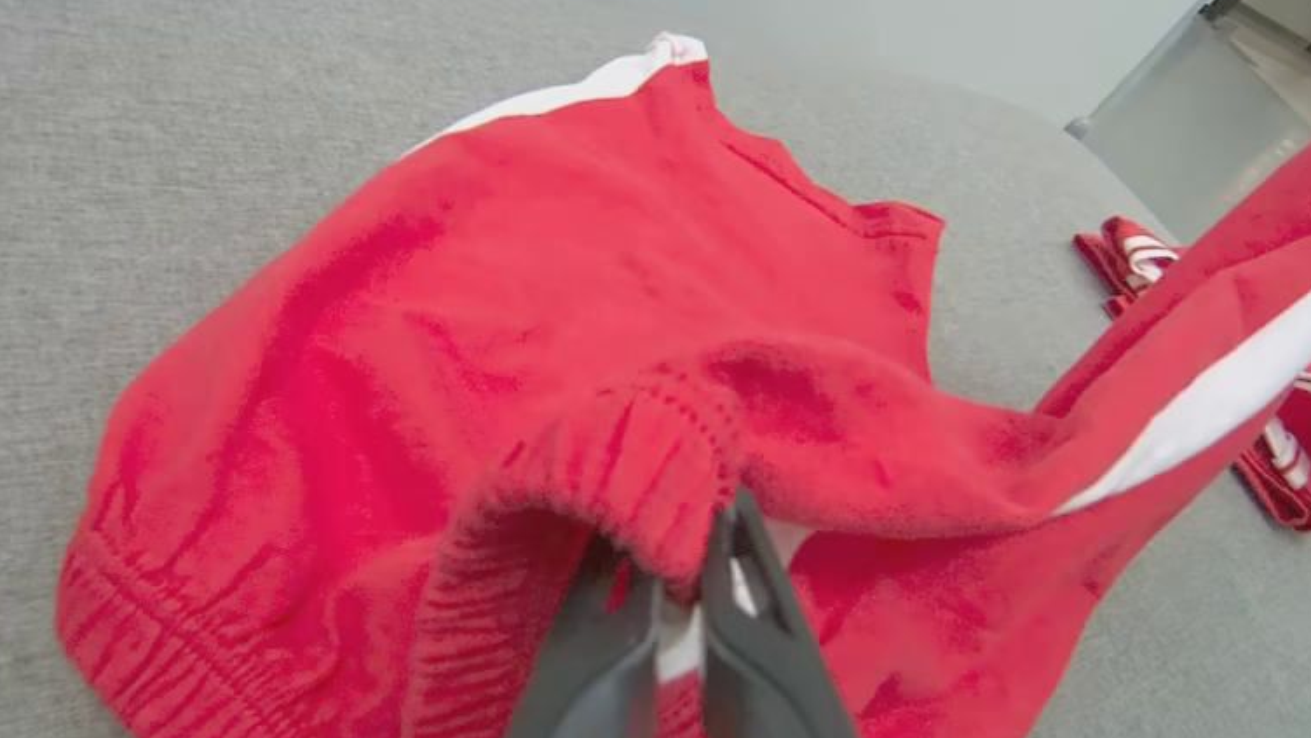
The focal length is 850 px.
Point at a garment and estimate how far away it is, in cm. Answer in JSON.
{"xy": [586, 328], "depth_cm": 23.2}
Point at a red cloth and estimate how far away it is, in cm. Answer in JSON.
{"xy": [1306, 468], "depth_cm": 38.9}
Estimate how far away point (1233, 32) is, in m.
3.773
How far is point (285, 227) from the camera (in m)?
0.216
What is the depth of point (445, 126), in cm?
27.0
